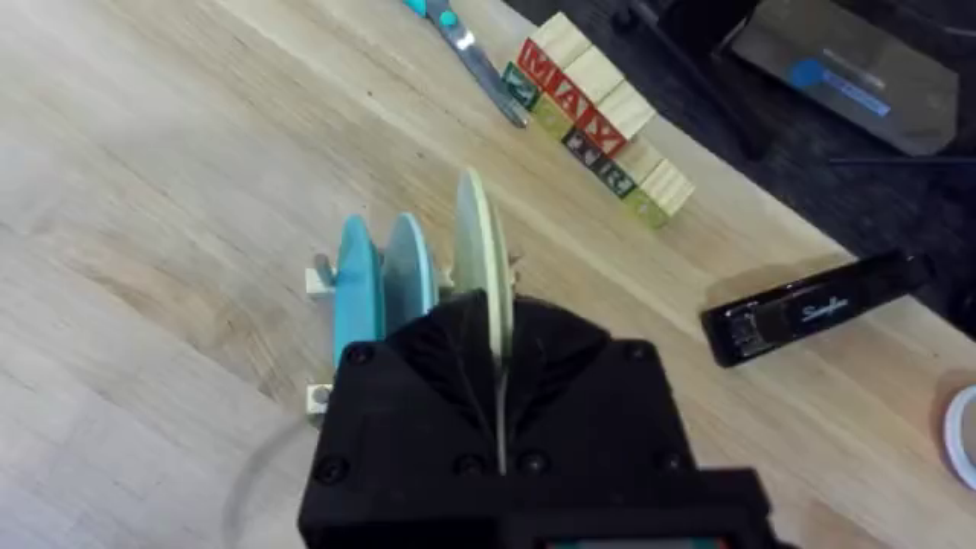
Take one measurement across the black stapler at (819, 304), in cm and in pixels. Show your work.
Actual span ≈ 17.4 cm
Opposite edges: (709, 341), (932, 267)
Apparent span = √((932 - 709)² + (341 - 267)²) = 235 px
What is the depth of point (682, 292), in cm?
39.4
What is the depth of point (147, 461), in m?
0.301
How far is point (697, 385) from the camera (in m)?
0.381
